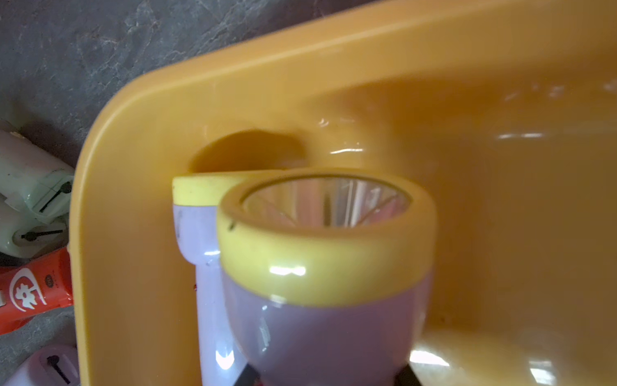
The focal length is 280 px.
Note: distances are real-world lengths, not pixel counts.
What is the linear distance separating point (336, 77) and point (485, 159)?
0.063 meters

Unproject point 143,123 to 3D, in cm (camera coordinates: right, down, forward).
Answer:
(-5.7, -2.2, 9.9)

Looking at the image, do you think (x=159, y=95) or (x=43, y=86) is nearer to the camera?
(x=159, y=95)

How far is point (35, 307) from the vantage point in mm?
190

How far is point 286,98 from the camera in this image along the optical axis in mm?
88

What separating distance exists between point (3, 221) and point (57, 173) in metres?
0.050

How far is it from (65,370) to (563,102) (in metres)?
0.325

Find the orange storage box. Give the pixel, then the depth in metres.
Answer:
[316, 61], 0.071 metres

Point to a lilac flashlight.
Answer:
[325,326]

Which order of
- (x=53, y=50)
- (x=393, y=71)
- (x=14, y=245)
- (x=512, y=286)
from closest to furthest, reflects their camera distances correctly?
(x=393, y=71), (x=512, y=286), (x=14, y=245), (x=53, y=50)

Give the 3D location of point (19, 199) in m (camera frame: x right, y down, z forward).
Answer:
(-0.181, 0.005, 0.183)

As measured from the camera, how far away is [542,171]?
0.296ft

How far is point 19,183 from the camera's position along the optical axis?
18.3 cm

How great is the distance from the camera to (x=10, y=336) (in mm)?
277

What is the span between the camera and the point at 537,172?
0.298 ft

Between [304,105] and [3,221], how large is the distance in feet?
0.766

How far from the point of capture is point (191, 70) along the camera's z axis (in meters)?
0.079

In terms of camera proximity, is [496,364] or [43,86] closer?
[496,364]

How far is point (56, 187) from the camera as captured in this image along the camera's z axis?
0.193 metres
